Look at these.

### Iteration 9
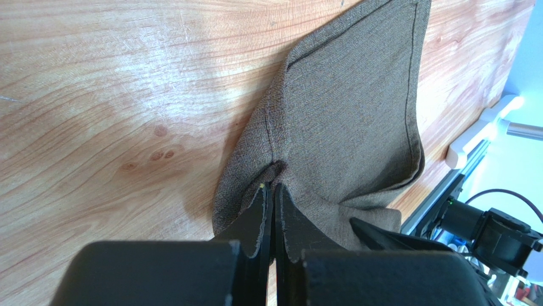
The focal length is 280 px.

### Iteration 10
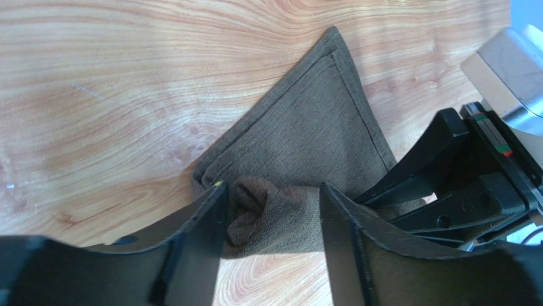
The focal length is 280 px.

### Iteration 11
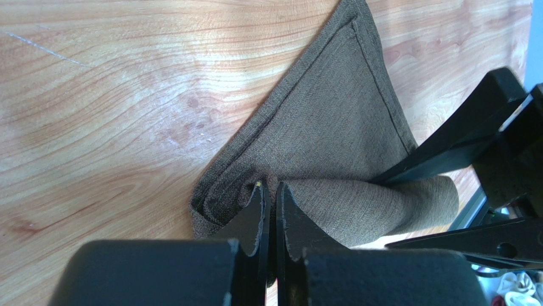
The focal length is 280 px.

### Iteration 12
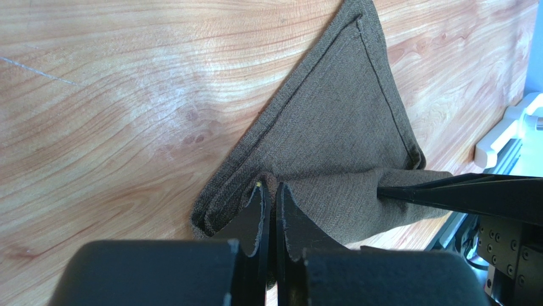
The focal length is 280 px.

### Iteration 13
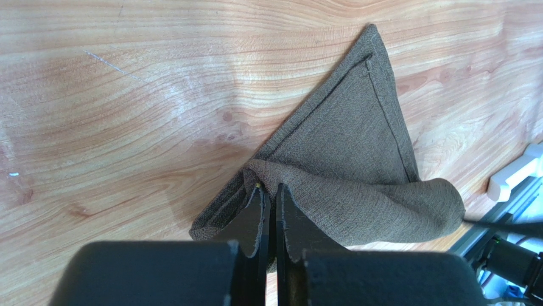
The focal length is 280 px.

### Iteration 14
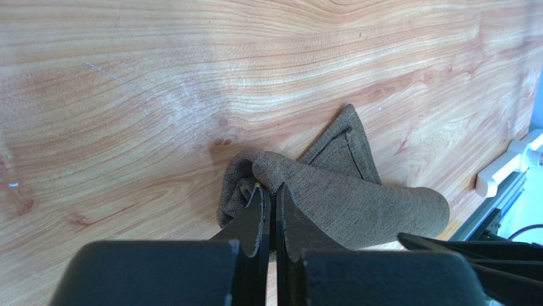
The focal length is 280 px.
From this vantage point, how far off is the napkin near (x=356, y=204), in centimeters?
20.5 cm.
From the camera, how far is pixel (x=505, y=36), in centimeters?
37.8 cm.
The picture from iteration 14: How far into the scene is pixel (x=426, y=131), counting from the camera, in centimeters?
29.4 cm.
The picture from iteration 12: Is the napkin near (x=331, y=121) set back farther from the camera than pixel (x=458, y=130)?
No.
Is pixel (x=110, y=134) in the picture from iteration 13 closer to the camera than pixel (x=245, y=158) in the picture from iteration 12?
Yes.
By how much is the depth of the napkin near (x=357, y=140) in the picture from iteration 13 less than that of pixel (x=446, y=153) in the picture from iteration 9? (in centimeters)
23.1 cm.
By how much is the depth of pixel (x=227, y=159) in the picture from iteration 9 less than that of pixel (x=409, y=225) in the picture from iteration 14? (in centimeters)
11.4 cm.
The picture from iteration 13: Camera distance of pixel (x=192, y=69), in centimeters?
12.8 cm.
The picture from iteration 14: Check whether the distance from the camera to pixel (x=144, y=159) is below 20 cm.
Yes.
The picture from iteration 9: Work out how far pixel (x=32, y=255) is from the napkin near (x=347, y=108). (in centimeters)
18.5 cm.
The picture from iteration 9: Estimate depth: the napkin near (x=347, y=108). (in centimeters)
19.8 cm.
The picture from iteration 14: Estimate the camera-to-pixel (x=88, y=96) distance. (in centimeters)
10.9 cm.
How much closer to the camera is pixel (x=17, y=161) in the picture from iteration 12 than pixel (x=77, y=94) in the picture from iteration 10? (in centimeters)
4.3 cm.
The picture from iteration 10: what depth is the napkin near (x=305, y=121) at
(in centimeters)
22.4 cm.
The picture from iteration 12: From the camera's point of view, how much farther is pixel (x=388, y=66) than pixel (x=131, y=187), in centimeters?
10.2 cm.
